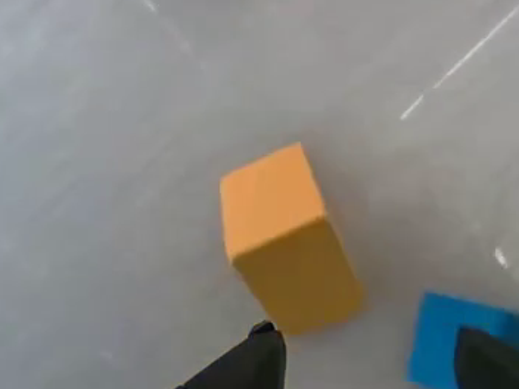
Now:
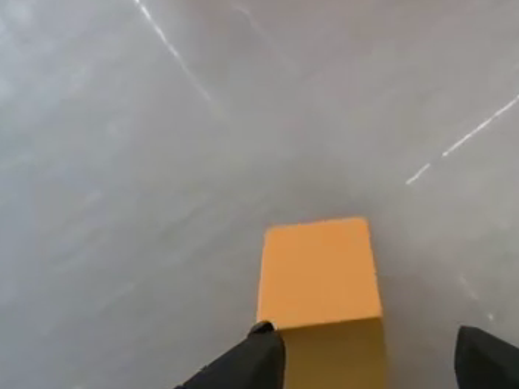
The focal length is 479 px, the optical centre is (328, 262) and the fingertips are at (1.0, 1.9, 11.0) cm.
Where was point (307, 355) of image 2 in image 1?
[269, 262]
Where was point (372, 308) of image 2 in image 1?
[316, 210]
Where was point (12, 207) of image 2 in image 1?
out of view
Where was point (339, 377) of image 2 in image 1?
[302, 279]
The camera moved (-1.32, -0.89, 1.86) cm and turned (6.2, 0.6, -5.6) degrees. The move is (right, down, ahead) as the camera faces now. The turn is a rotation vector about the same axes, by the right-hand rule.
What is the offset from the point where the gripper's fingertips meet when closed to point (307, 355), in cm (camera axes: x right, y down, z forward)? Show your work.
In image 1: (269, 262)
Lens distortion: small
Corrected for the turn = (269, 262) rotated by (-6.2, -0.6, 5.6) degrees = (261, 308)
Disparity in y = 308 − 355 = -47 px
Pixels from centre = 308 − 262 = 46 px
Depth = (focal length × move down − pixels from centre × move ahead) ÷ disparity = (479 × (-0.89) − 46 × 1.86) ÷ (-47) = (-426.31 − 85.56) ÷ (-47) = -511.87 ÷ (-47) = 10.9 cm
Right of the camera = (x − centre x) × depth ÷ focal length = (307 − 328) × 10.9 ÷ 479 = -0.5 cm
Down from the camera = (y − centre y) × depth ÷ focal length = (355 − 262) × 10.9 ÷ 479 = 2.1 cm
Offset = (right, down, depth) − fingertips = (-0.5, 2.1, 10.9) − (1.0, 1.9, 11.0) = (-1.5, 0.2, -0.1) cm
Between the fingers? yes
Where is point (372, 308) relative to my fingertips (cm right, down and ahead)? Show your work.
In image 1: (316, 210)
Lens distortion: small
Corrected for the turn = (316, 210) rotated by (-6.2, -0.6, 5.6) degrees = (314, 261)
Disparity in x = 314 − 372 = -58 px
Pixels from centre = 314 − 328 = -14 px
Depth = (focal length × move right − pixels from centre × move ahead) ÷ disparity = (479 × (-1.32) − (-14) × 1.86) ÷ (-58) = (-632.28 − (-26.04)) ÷ (-58) = -606.24 ÷ (-58) = 10.5 cm
Right of the camera = (x − centre x) × depth ÷ focal length = (372 − 328) × 10.5 ÷ 479 = 1.0 cm
Down from the camera = (y − centre y) × depth ÷ focal length = (308 − 262) × 10.5 ÷ 479 = 1.0 cm
Offset = (right, down, depth) − fingertips = (1.0, 1.0, 10.5) − (1.0, 1.9, 11.0) = (0.0, -0.9, -0.5) cm
Between the fingers? maybe
